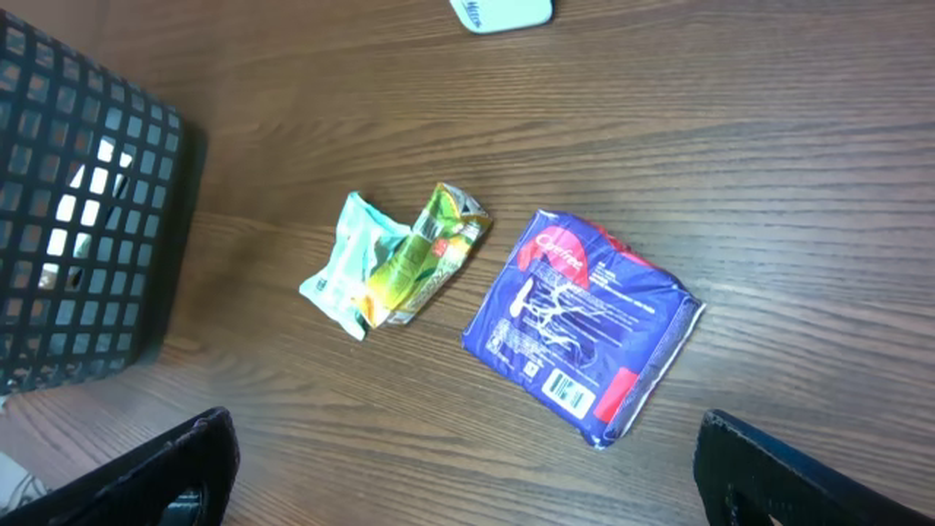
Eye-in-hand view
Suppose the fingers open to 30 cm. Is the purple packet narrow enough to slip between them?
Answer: Yes.
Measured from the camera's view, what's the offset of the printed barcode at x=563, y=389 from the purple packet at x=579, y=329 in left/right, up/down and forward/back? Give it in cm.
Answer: Left 1.1 cm / down 4.0 cm / back 0.1 cm.
